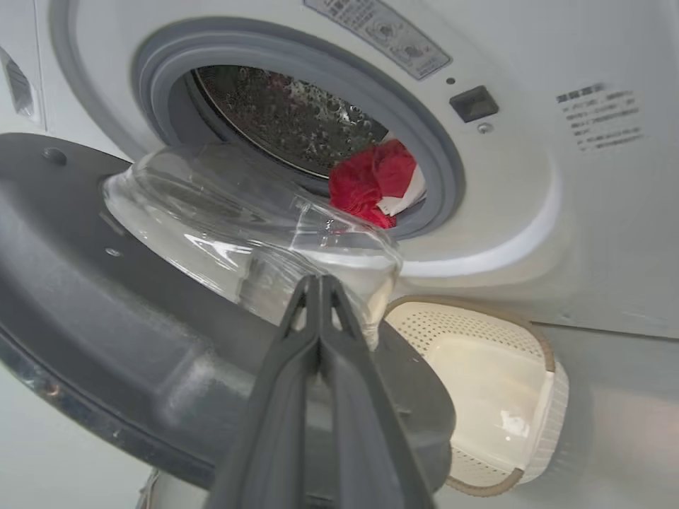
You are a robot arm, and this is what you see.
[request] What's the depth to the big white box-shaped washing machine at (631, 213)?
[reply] About 8.7 in from the camera.
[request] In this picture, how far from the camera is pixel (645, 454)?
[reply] About 16.2 in.
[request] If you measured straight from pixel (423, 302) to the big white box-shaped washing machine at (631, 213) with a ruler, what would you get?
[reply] Straight line: 13.1 in.
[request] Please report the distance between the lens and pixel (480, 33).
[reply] I'd say 7.2 in.
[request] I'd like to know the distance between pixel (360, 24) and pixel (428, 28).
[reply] That's roughly 1.5 in.
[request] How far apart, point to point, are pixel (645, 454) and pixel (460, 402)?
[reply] ~8.9 in
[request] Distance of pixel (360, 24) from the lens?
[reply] Maybe 8.1 in.
